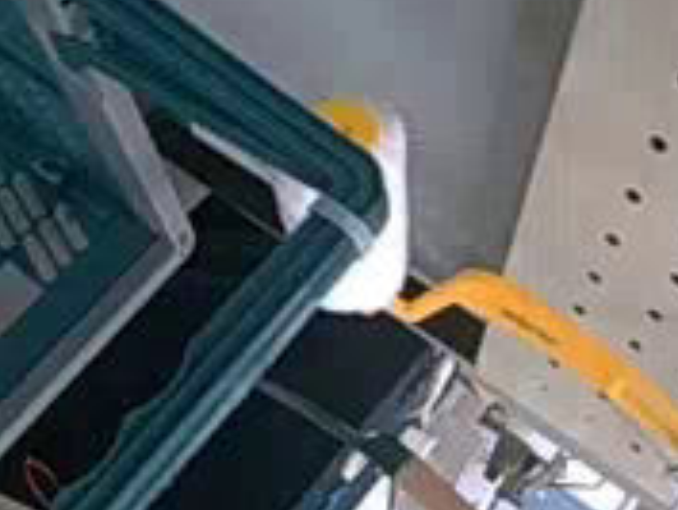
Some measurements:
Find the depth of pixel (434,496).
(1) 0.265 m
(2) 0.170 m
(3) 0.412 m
(3)
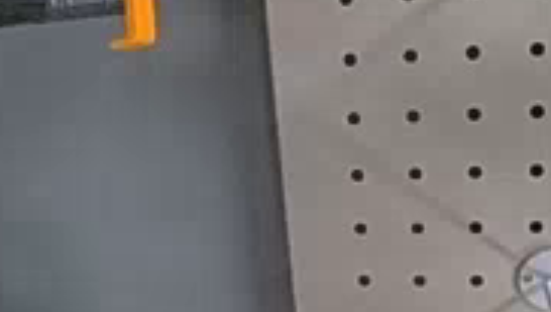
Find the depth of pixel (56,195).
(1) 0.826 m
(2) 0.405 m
(2)
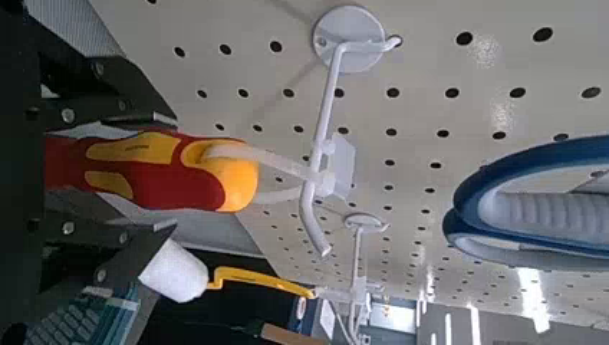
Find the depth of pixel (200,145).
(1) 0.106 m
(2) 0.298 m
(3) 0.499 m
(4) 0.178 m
(1)
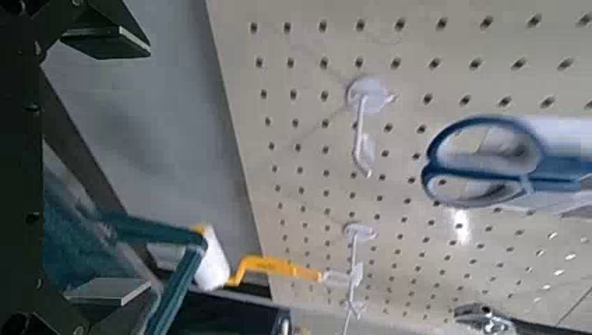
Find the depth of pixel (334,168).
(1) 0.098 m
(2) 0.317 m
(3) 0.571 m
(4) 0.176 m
(2)
